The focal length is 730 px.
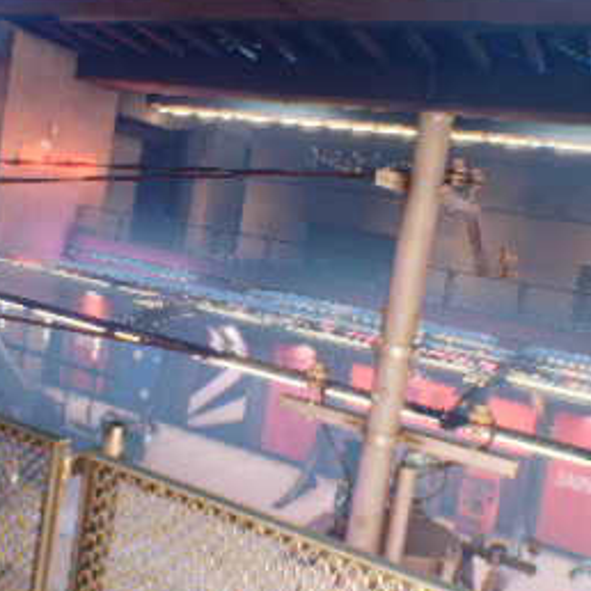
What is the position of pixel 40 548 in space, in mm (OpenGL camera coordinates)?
(-950, -933, -2722)

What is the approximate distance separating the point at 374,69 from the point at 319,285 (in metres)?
8.06

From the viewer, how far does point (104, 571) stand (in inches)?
114

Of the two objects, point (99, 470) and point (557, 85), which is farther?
point (557, 85)

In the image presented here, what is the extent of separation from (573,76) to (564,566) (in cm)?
1522

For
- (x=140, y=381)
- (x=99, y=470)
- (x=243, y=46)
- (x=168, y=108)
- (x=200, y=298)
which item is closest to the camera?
(x=99, y=470)

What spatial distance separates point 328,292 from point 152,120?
52.7 ft

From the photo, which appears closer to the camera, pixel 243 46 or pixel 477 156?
pixel 243 46

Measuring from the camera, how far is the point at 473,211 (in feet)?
19.5

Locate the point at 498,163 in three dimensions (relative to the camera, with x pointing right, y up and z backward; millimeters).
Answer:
(12360, 8154, -44967)

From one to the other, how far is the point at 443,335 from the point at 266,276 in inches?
446

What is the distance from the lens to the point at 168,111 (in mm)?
37766

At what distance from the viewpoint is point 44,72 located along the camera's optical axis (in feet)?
99.8

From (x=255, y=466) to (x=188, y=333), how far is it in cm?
636

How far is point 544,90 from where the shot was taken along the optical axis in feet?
76.3

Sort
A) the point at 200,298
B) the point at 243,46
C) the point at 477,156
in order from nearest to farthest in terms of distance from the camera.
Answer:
the point at 200,298 → the point at 243,46 → the point at 477,156

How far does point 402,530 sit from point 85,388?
1187 inches

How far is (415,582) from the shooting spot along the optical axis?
2.08 m

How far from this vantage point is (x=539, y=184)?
144ft

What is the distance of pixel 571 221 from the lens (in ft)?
142

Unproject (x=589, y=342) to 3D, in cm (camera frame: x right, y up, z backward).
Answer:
(932, -144, -2355)

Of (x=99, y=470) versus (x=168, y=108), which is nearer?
(x=99, y=470)

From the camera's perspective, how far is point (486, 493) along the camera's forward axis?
2405cm
